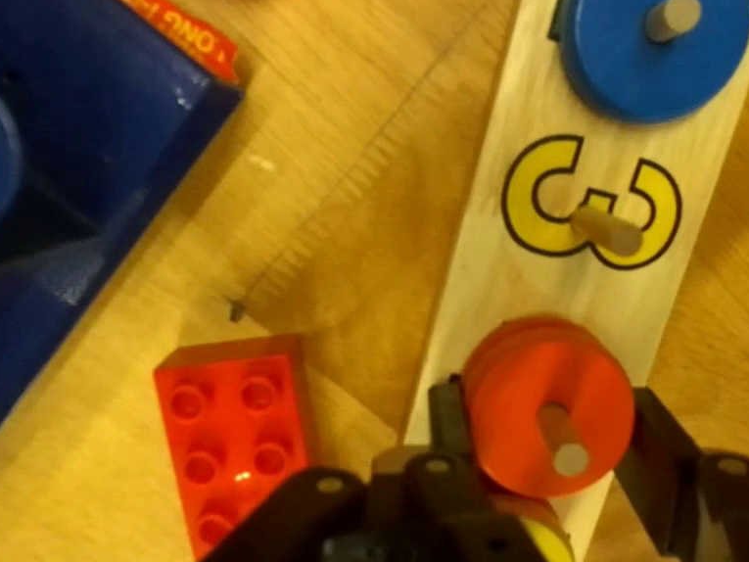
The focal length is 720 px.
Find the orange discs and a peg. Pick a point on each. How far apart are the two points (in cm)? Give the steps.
Orange discs: at (521, 408), depth ≈ 15.6 cm
Peg: at (570, 458), depth ≈ 14.7 cm
Difference in the image plane ≈ 1.3 cm
Depth difference = 15.6 − 14.7 = 0.9 cm
Straight-line distance = √(difference in the image plane² + depth difference²) = √(1.3² + 0.9²) = 1.6 cm
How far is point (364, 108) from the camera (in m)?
0.167
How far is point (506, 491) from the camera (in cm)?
16.5
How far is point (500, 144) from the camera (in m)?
0.158
